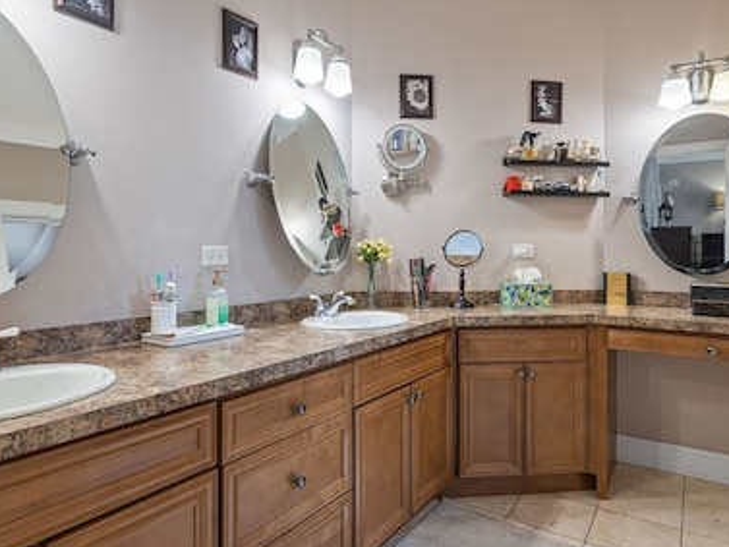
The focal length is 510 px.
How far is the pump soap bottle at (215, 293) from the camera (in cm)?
192.0
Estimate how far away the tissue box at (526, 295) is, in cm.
277.9
